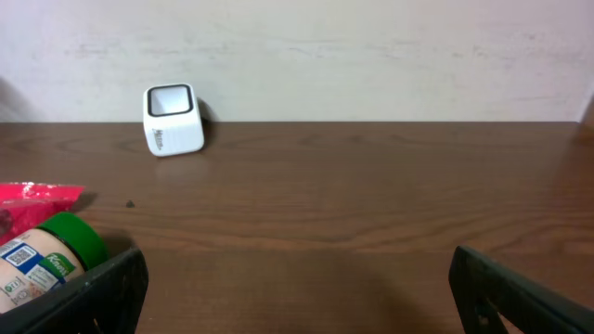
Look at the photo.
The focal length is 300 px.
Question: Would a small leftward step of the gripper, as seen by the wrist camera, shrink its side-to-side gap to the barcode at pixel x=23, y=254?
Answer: yes

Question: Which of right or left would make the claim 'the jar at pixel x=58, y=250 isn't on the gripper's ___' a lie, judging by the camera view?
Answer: left

